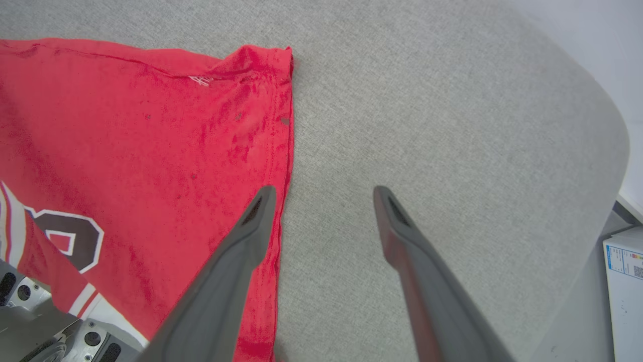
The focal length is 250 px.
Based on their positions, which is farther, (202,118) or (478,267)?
(478,267)

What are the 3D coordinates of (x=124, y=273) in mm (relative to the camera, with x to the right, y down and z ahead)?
(-156, 77, 192)

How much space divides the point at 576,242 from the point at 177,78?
422 mm

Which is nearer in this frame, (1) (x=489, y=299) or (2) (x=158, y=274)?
(2) (x=158, y=274)

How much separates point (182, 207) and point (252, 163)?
67 mm

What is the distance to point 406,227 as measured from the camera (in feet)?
0.272

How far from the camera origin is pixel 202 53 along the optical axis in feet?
0.663

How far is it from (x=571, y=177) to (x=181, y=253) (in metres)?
0.383

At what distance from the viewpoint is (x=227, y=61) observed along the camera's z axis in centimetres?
19.7

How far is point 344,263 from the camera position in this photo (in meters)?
0.218

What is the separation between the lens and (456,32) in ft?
0.758

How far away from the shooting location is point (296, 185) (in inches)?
8.28

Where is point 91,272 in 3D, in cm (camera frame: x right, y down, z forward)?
(-17.3, 7.3, 18.0)

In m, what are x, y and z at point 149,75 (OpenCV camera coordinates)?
(-0.138, -0.082, 0.197)

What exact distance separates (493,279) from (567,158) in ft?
0.485

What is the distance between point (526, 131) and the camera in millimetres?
238

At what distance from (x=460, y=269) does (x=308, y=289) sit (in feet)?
0.474

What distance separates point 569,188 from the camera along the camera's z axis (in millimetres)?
247

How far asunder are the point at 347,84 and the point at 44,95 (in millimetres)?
252

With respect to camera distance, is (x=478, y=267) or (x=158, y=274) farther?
(x=478, y=267)

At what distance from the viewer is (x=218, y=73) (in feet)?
0.654
